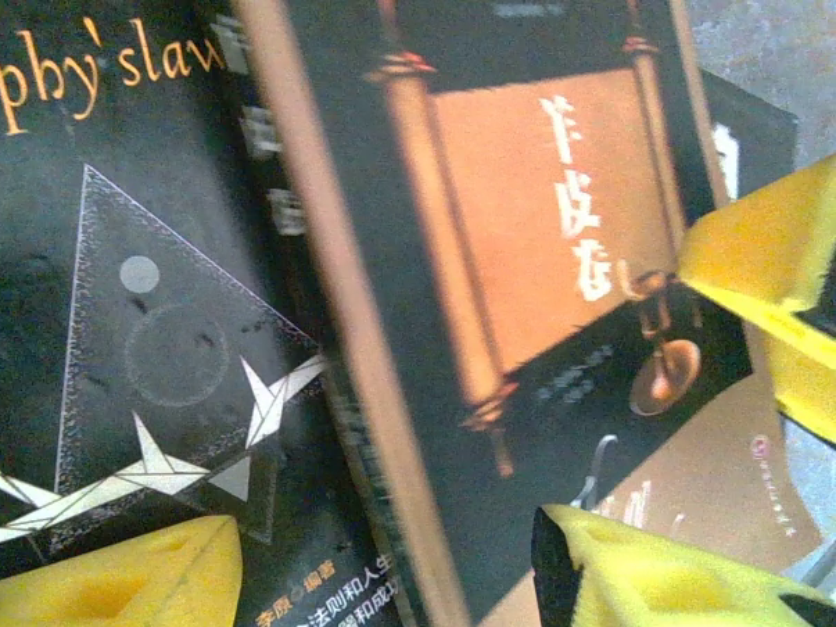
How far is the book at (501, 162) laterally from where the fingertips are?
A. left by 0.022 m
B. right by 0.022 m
B
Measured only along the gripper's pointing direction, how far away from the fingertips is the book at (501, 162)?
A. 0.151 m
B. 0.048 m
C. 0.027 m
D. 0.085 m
B
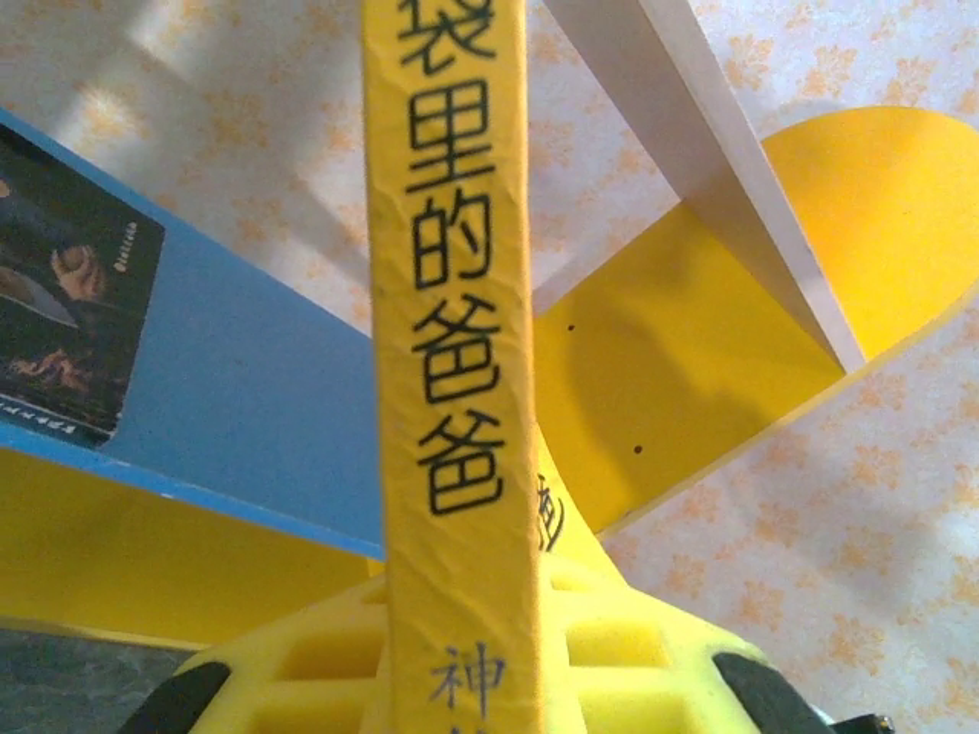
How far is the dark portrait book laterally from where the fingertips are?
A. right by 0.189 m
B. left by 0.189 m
B
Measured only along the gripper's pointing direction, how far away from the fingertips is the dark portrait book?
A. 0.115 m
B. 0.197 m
B
